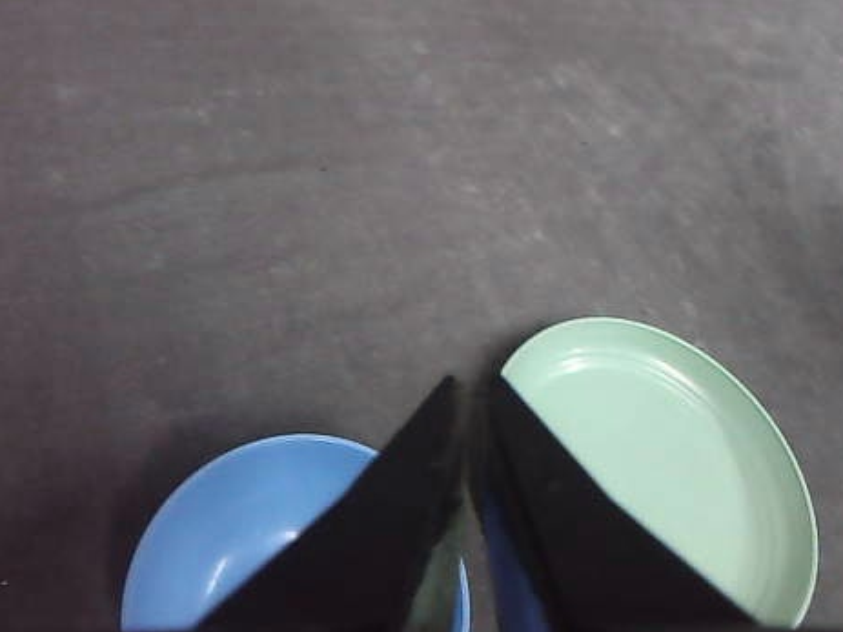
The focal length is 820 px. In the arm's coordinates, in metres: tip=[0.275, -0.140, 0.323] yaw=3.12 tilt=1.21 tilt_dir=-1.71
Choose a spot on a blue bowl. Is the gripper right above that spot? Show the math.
Blue bowl: pixel (252, 549)
Where the gripper would land: below the image
Offset right in the image ~ -0.019 m
Offset up in the image ~ 0.106 m
Image right, in the arm's axes = (cos(yaw), sin(yaw)) = (cos(3.12), sin(3.12)) = (-1.000, 0.022)
Image up, in the arm's axes = (-sin(yaw), cos(yaw)) = (-0.022, -1.000)
Move = offset right * image right + offset up * image up = -0.019 * (-1.000, 0.022) + 0.106 * (-0.022, -1.000) = (0.017, -0.106) m
Target = tip + move = (0.275, -0.140) + (0.017, -0.106) = (0.292, -0.246) m
Distance to move = sqrt(0.017**2 + (-0.106)**2) = 0.107 m
Lined up (within 0.02 m)? 0.107 >= 0.02, so no
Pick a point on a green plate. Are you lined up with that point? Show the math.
Green plate: pixel (680, 463)
Where the gripper would land: below the image
Offset right in the image ~ 0.214 m
Offset up in the image ~ 0.188 m
Image right, in the arm's axes = (cos(yaw), sin(yaw)) = (cos(3.12), sin(3.12)) = (-1.000, 0.022)
Image up, in the arm's axes = (-sin(yaw), cos(yaw)) = (-0.022, -1.000)
Move = offset right * image right + offset up * image up = 0.214 * (-1.000, 0.022) + 0.188 * (-0.022, -1.000) = (-0.218, -0.183) m
Target = tip + move = (0.275, -0.140) + (-0.218, -0.183) = (0.057, -0.323) m
Distance to move = sqrt((-0.218)**2 + (-0.183)**2) = 0.285 m
Lined up (within 0.02 m)? 0.285 >= 0.02, so no
